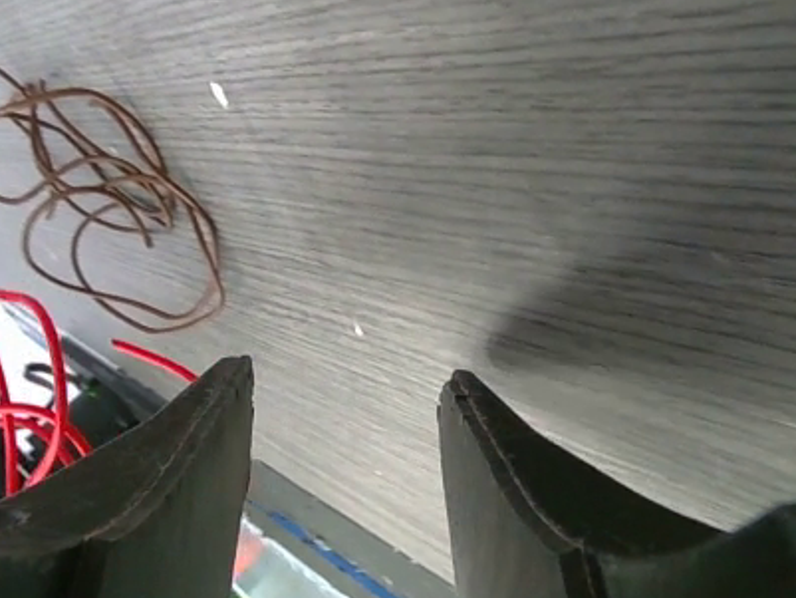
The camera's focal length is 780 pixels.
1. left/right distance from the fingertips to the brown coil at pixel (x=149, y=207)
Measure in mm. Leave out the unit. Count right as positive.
-59
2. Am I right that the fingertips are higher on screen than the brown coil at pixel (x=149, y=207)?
no
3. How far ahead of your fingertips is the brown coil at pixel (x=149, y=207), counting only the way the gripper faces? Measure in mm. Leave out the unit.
83
